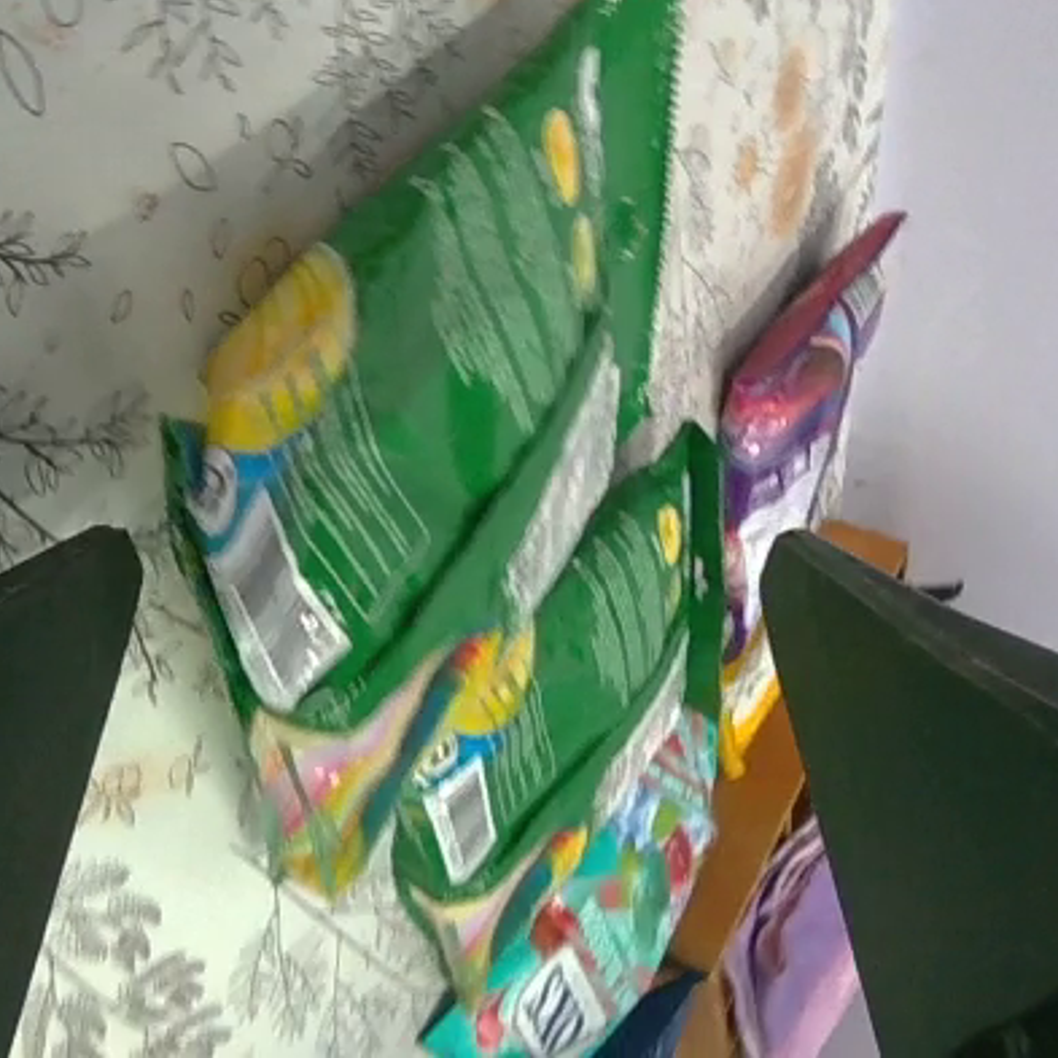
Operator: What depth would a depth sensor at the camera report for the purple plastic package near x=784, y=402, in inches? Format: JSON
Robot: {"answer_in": 15.4}
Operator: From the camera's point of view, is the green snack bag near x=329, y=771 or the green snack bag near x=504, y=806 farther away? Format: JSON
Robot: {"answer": "green snack bag near x=504, y=806"}
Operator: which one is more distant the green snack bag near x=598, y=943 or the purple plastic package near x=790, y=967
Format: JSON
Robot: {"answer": "purple plastic package"}
